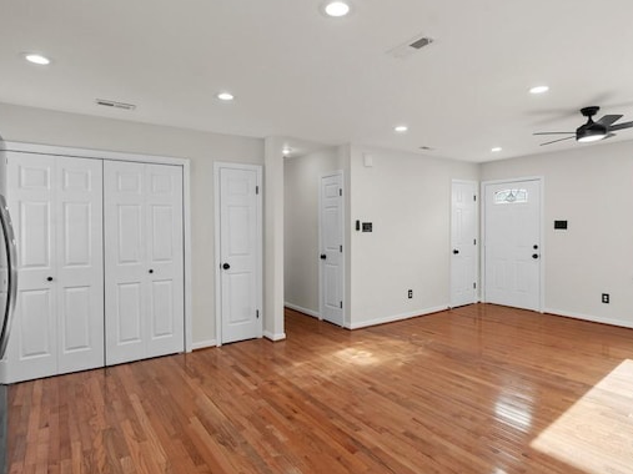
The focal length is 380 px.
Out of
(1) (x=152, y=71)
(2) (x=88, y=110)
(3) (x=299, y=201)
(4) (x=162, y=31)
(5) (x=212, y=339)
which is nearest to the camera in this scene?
(4) (x=162, y=31)

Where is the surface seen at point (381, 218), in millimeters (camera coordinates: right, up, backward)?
(964, 270, -5547)

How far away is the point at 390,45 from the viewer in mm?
2362

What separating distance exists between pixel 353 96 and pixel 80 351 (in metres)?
3.64

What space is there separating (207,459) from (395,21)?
111 inches

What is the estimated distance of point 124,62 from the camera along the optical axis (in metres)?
2.69

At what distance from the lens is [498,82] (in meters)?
2.98

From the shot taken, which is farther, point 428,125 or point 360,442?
point 428,125

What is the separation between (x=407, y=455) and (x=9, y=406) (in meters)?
3.14

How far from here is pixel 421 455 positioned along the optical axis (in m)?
2.35

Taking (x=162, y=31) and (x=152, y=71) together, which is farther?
(x=152, y=71)

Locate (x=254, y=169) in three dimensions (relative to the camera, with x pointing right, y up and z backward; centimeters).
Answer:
(-79, 87, -485)

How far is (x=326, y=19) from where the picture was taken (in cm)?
208

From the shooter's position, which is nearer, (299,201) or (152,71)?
(152,71)

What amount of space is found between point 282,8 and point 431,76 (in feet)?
4.54

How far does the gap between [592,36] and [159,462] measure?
3.70 meters

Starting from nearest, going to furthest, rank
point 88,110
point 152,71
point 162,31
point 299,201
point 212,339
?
1. point 162,31
2. point 152,71
3. point 88,110
4. point 212,339
5. point 299,201

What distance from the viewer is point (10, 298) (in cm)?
191

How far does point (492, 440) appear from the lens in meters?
2.48

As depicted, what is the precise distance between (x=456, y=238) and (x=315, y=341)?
328 cm

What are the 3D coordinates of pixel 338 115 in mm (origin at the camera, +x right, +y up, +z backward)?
(239, 1267, -3914)

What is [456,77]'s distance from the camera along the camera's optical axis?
9.48 ft

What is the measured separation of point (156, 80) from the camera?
300cm
